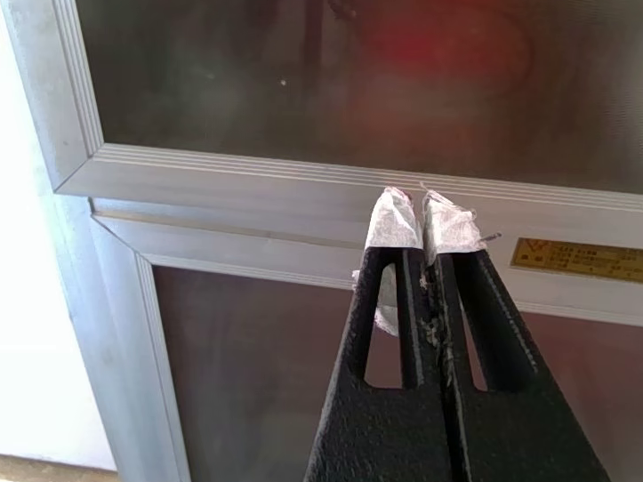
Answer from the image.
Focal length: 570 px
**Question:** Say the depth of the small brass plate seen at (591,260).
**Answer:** 316 millimetres, roughly.

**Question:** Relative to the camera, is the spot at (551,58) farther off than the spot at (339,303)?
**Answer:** nope

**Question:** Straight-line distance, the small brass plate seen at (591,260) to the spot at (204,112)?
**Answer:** That's roughly 236 millimetres.

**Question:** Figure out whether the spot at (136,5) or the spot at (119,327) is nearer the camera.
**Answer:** The closer one is the spot at (136,5).

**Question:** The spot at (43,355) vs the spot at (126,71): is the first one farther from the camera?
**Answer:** yep

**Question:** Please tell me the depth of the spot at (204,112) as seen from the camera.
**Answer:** Estimated at 323 millimetres.

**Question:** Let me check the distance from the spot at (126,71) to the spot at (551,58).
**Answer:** About 224 millimetres.

